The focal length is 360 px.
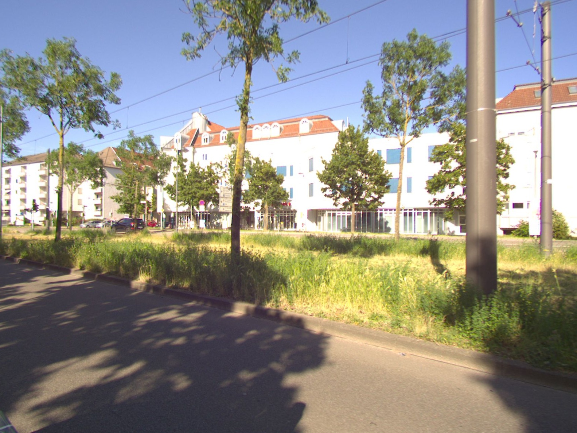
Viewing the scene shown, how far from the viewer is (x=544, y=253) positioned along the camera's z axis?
11876 mm

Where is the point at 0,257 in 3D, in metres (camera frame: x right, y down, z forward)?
(-10.68, 1.48, 12.83)

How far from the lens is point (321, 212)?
48.0 m

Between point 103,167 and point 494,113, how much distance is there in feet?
115

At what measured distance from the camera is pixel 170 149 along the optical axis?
6313 centimetres

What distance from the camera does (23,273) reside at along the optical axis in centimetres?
970

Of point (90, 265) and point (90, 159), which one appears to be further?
point (90, 159)

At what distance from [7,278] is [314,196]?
40299 millimetres

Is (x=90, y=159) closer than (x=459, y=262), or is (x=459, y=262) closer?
(x=459, y=262)

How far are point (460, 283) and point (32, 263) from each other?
39.3ft

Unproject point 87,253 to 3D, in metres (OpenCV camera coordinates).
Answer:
(-5.60, 1.00, 9.79)

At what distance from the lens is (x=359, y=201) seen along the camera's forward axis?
3736 centimetres

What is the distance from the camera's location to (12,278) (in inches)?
352

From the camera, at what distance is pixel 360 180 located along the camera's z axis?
32.4 meters

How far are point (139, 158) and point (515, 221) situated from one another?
1433 inches

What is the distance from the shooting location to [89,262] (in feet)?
30.8

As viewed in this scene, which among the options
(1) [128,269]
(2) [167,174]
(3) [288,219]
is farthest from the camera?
(3) [288,219]

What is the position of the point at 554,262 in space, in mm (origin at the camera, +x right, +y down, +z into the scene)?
(7465, 1249, 10793)

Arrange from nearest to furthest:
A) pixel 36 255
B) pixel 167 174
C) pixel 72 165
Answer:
pixel 36 255
pixel 167 174
pixel 72 165

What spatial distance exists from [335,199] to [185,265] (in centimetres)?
3048

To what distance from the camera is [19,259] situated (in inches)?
469

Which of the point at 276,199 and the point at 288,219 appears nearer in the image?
the point at 276,199

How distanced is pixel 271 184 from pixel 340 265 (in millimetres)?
34270
